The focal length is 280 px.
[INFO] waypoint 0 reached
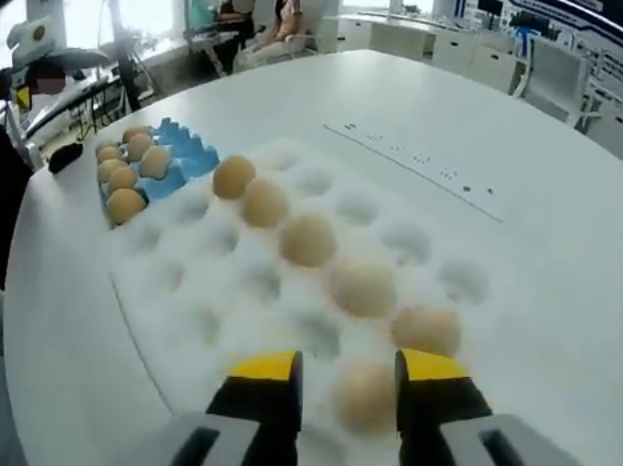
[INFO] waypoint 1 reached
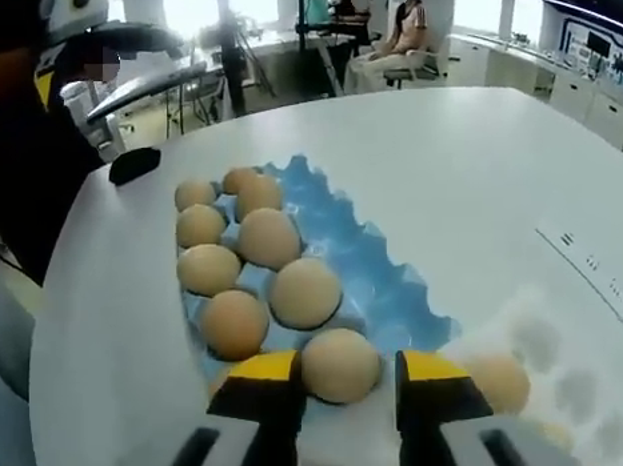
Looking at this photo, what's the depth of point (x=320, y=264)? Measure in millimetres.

161mm.

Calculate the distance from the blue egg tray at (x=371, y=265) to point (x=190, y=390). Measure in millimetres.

155mm.

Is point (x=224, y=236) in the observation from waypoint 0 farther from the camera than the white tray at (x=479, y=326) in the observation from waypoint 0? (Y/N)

Y.

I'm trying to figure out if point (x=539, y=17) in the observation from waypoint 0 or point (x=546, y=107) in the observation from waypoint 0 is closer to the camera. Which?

Point (x=546, y=107) in the observation from waypoint 0.

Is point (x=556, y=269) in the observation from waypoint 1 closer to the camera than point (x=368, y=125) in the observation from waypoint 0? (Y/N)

Y.

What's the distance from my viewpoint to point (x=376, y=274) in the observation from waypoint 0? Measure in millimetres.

164mm.

